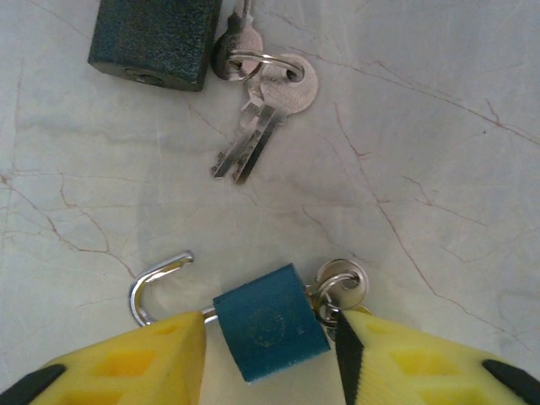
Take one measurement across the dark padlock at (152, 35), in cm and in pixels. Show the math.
Actual size ~ 3.2 cm
Opposite edges: (95, 24), (211, 47)
Size in pixels = sqrt((211 - 95)**2 + (47 - 24)**2) = 118 px
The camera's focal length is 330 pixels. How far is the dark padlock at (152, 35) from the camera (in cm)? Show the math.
Distance from the camera = focal length * actual size / size in pixels = 330 * 3.2 / 118 = 8.9 cm
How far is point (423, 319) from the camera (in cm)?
9.4
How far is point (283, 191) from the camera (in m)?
0.097
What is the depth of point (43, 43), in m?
0.102
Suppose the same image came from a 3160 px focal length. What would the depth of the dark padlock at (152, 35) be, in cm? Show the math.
Distance from the camera = focal length * actual size / size in pixels = 3160 * 3.2 / 118 = 85.7 cm
